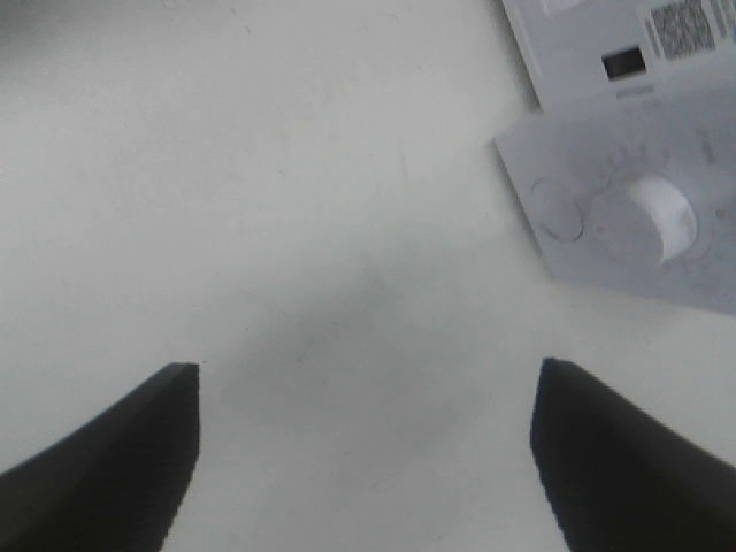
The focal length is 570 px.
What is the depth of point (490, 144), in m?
0.330
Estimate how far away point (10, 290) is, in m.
0.259
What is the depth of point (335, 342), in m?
0.309
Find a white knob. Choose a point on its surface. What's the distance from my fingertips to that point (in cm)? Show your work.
Where the fingertips would meet: at (368, 402), depth ≈ 12.0 cm
White knob: at (661, 220), depth ≈ 21.5 cm
Forward = object depth − fingertip depth = 21.5 − 12.0 = 9.5 cm
Right of the fingertips ≈ 10.9 cm
Down from the fingertips ≈ -4.4 cm
Total distance = √(forward² + right² + down²) = √(9.5² + 10.9² + (-4.4)²) = 15.1 cm
